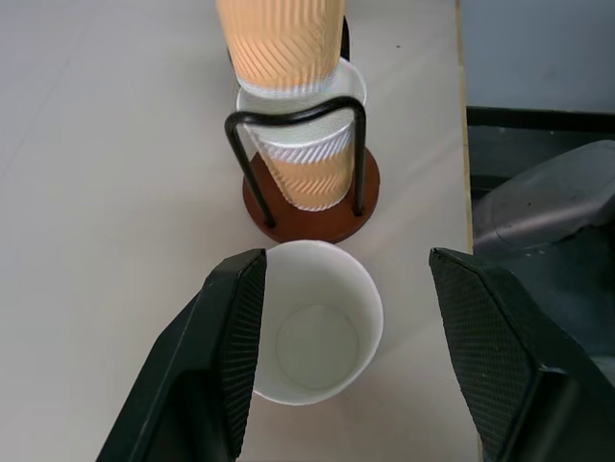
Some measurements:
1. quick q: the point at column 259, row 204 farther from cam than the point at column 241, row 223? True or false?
False
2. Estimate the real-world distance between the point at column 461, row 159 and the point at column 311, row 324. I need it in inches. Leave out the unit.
6.7
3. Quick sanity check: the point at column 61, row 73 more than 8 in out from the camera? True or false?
True
